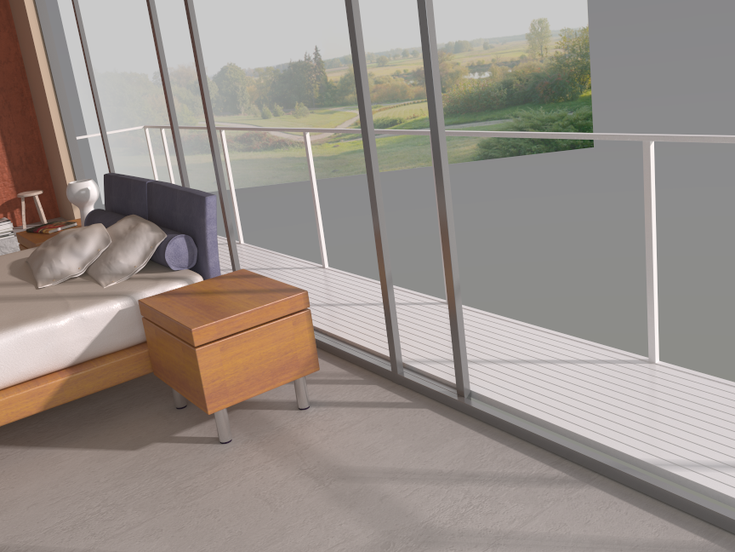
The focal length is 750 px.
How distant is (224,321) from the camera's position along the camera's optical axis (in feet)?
10.3

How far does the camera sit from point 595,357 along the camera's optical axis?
348 cm

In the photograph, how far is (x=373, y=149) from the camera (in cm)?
332

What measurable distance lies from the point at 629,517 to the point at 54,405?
97.7 inches

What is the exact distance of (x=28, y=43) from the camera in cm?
705

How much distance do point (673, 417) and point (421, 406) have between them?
41.5 inches

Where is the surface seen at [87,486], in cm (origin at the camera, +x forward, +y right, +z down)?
(309, -114, 86)

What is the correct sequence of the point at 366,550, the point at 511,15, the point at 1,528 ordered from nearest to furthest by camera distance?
1. the point at 366,550
2. the point at 1,528
3. the point at 511,15

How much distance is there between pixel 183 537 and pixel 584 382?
1746mm

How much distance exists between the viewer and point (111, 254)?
4020 millimetres

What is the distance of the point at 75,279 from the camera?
4.05 metres

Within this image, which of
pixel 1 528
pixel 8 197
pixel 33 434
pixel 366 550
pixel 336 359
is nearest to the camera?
pixel 366 550

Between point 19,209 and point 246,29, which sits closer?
point 19,209

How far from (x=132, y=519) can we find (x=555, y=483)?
156cm

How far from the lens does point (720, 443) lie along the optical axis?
269 cm

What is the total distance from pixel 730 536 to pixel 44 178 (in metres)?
7.17

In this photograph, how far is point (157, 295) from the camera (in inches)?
141

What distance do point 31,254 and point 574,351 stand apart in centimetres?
313

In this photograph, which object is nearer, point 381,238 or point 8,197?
point 381,238

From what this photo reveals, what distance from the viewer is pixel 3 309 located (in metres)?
3.67

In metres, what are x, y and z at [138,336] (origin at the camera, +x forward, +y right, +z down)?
(3.69, -1.12, 0.29)

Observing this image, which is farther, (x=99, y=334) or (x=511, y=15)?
(x=511, y=15)

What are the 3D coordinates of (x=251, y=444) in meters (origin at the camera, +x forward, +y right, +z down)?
(3.26, -0.50, 0.72)
